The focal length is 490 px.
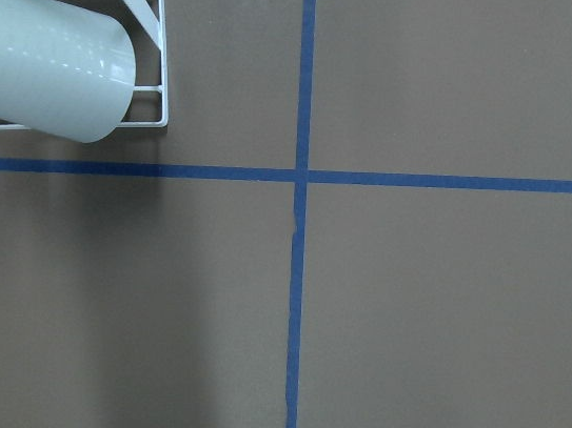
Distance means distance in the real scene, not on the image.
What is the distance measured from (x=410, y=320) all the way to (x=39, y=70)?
0.311 metres

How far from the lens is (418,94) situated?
0.383m

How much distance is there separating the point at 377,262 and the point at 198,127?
0.176 metres

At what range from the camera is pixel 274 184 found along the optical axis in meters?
0.382

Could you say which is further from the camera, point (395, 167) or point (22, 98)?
point (395, 167)

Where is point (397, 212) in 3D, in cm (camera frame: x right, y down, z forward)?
(8.9, -0.1, 38.7)

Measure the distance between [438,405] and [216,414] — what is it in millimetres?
179

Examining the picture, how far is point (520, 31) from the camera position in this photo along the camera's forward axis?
0.383m

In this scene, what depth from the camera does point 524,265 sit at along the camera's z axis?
393 mm

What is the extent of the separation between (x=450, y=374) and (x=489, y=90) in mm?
230

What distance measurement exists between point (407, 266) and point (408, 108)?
4.93 inches

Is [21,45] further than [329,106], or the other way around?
[329,106]

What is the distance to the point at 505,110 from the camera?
385 millimetres

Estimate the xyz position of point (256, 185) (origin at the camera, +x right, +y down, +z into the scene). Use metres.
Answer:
(-0.023, -0.022, 0.381)

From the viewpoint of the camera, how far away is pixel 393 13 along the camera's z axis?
378 mm

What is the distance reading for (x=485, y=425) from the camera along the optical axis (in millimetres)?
398

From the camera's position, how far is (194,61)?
37.4 cm

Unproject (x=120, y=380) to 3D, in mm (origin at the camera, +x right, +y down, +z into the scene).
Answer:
(-130, 131, 384)

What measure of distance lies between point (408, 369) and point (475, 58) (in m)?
0.254

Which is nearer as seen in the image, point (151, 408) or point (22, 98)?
point (22, 98)

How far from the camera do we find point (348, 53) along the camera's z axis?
14.91 inches
